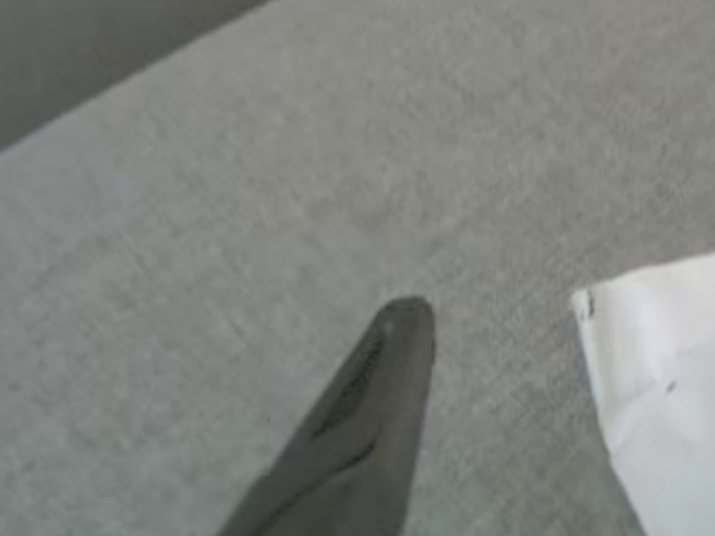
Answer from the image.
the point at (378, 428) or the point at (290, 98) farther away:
point at (290, 98)
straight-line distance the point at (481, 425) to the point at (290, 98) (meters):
0.072
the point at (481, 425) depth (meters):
0.123
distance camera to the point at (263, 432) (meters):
0.130
